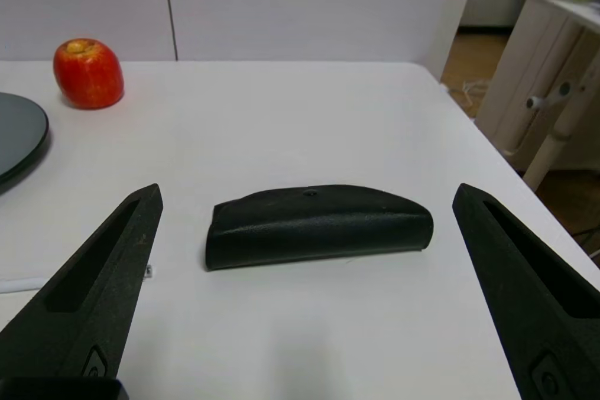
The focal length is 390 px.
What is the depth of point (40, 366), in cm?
6.7
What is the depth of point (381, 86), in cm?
56.2
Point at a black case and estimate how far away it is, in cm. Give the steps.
Position in the image: (317, 225)
Edge pixels: (207, 233), (429, 212)
Size in the image = sqrt((429 - 207)^2 + (233 - 212)^2) = 223 px
Physical size: about 17.2 cm
Depth = focal length * physical size / size in the image = 390 * 17.2 / 223 = 30.1 cm
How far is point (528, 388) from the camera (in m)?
0.087
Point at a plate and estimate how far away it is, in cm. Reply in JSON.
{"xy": [6, 124], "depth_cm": 42.0}
